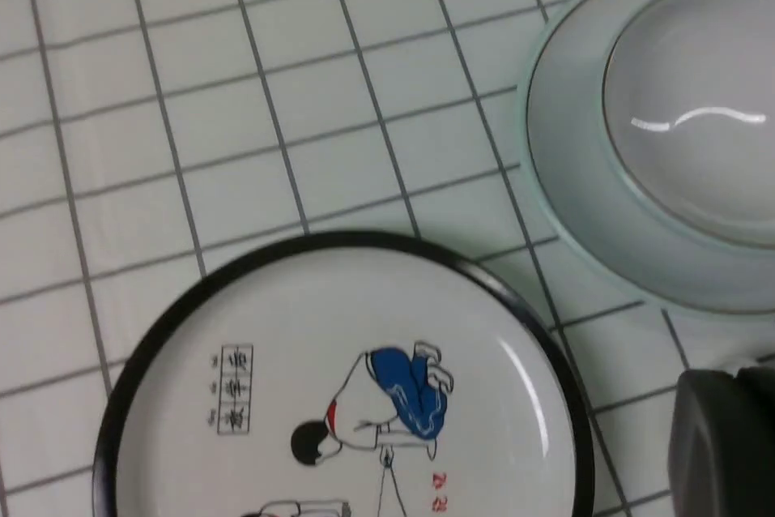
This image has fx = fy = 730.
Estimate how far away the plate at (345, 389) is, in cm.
28.6
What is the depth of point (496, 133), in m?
0.35
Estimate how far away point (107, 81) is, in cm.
34.1
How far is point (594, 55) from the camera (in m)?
0.35
